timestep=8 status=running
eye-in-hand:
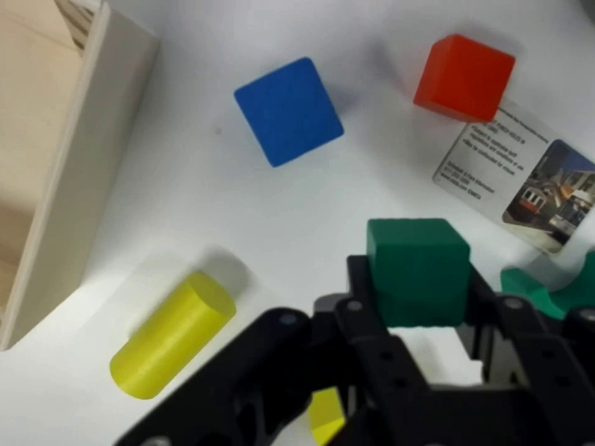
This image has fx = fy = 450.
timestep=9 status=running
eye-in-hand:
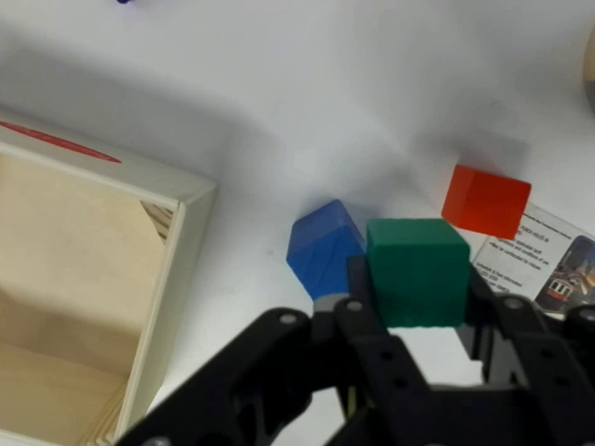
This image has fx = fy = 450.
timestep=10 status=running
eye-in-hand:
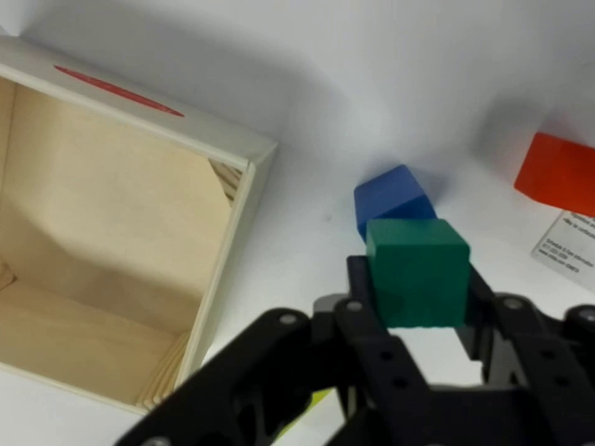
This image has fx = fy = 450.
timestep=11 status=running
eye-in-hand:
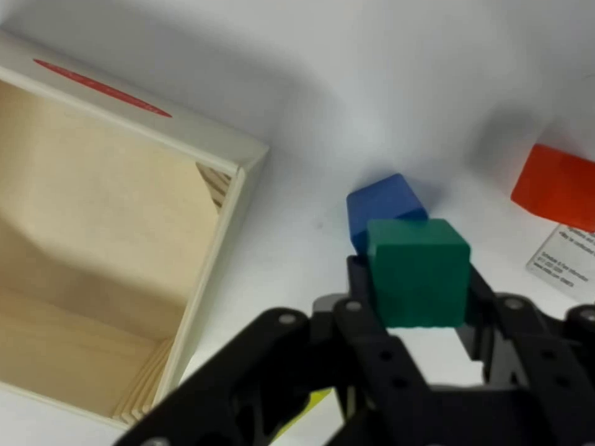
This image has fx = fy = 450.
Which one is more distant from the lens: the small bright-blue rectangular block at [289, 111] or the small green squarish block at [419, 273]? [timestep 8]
the small bright-blue rectangular block
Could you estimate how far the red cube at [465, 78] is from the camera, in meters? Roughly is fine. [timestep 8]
0.19 m
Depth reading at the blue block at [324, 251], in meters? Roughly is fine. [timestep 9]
0.19 m
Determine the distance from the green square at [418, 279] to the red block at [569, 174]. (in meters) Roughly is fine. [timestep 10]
0.10 m
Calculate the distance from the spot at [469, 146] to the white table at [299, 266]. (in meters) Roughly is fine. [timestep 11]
0.10 m
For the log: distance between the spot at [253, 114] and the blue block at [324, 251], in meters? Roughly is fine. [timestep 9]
0.09 m
